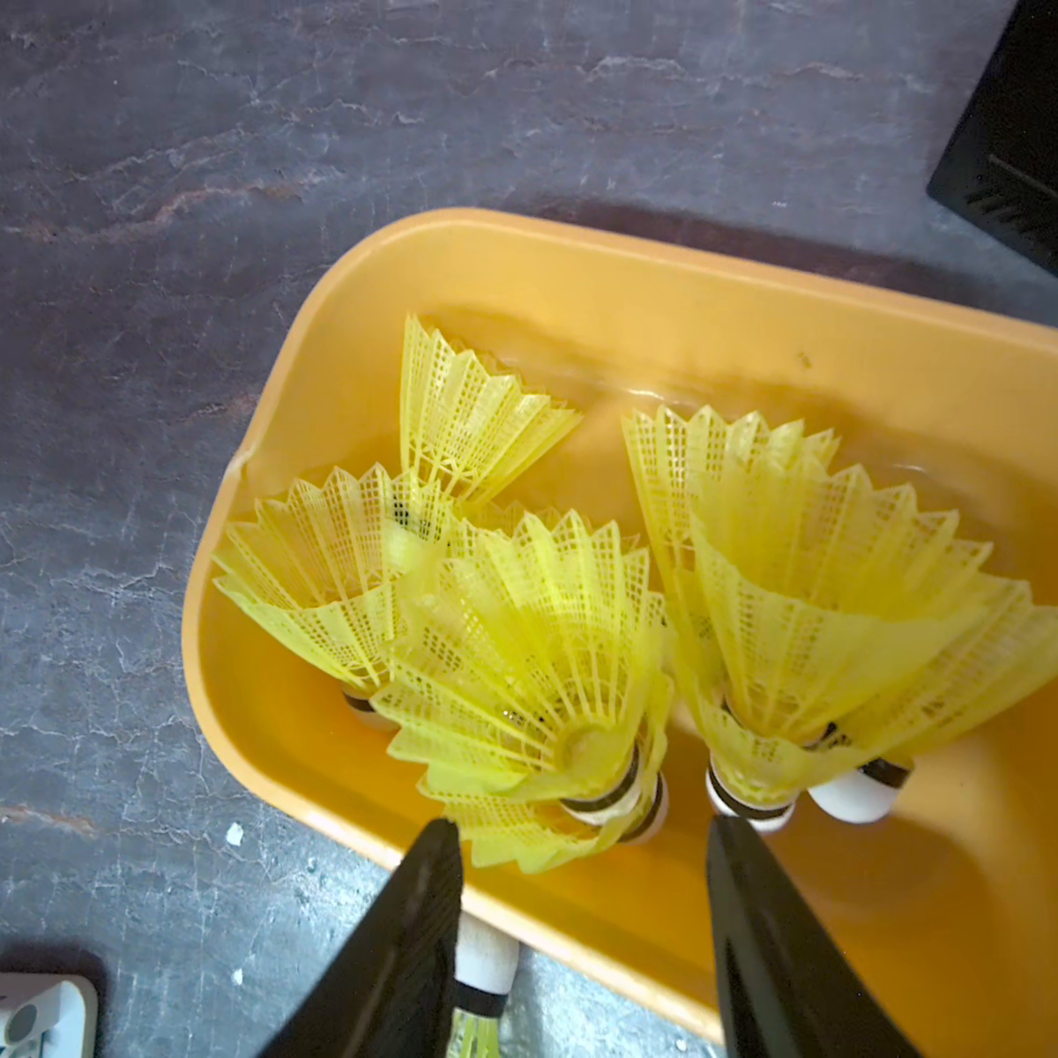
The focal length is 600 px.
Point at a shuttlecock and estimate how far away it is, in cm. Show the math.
Location: (478, 428)
Opposite edges: (426, 484), (494, 367)
Apparent size = sqrt((494 - 426)^2 + (484 - 367)^2) = 135 px
Actual size ≈ 4.4 cm
Depth = focal length * actual size / apparent size = 600 * 4.4 / 135 = 19.6 cm
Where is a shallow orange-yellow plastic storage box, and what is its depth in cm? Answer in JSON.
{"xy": [1012, 909], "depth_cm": 15.3}
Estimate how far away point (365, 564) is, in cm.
19.7
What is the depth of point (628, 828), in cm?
15.9
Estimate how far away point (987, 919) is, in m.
0.157
